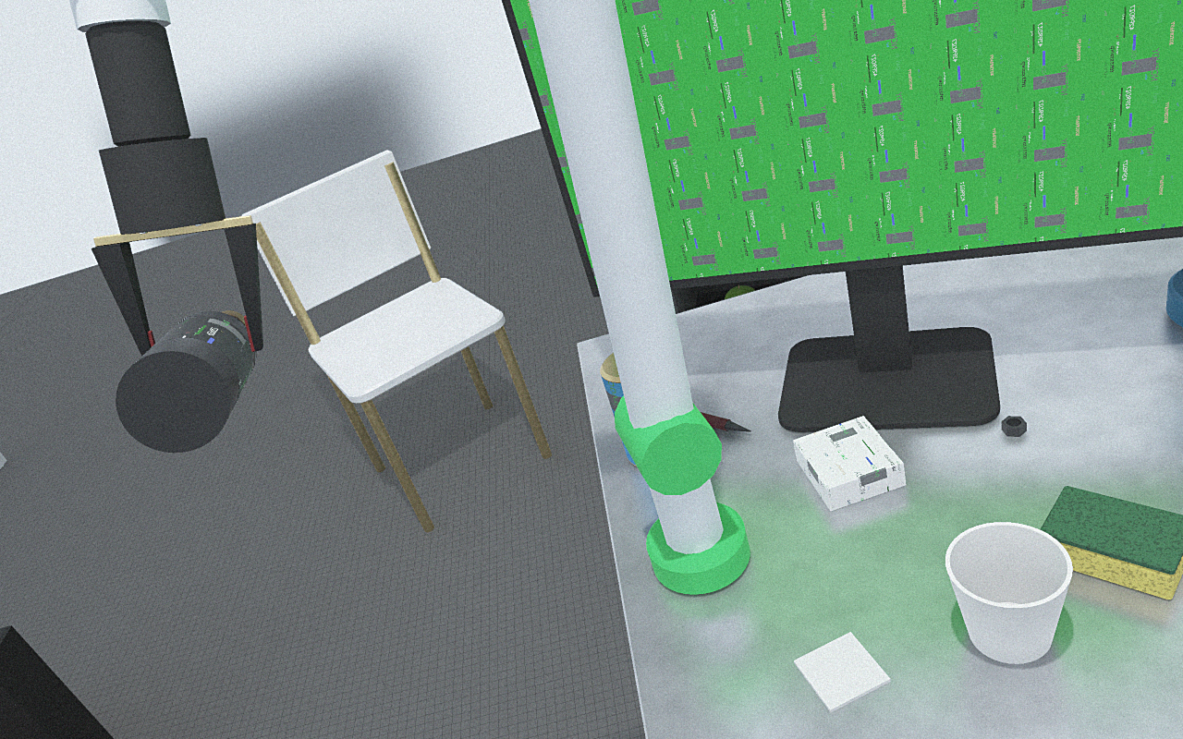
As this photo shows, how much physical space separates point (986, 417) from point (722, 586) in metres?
0.319

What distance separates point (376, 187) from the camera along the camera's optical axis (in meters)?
2.376

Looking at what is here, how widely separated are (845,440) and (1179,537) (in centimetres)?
28.5

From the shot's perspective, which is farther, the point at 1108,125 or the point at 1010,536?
the point at 1108,125

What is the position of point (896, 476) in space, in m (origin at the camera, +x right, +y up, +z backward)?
(0.284, -0.099, -0.827)

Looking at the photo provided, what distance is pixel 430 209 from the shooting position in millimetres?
4532

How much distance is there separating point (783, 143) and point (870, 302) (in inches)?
7.85

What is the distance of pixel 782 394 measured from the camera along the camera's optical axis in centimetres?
98.8

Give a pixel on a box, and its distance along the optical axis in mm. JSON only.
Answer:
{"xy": [848, 463], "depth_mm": 839}

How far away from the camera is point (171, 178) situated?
21.89 inches

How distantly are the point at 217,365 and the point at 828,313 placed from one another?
0.796 metres

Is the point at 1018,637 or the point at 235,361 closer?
the point at 235,361

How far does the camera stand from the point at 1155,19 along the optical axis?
2.314ft

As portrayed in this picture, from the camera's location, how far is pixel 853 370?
989 mm

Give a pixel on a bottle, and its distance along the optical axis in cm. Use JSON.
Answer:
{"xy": [187, 382], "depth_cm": 50.5}

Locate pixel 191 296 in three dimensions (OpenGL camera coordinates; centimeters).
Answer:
(-198.2, 36.0, -440.7)

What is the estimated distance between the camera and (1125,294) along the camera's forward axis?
0.987 m

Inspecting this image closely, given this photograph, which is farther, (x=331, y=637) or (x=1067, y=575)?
(x=331, y=637)

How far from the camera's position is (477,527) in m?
2.315
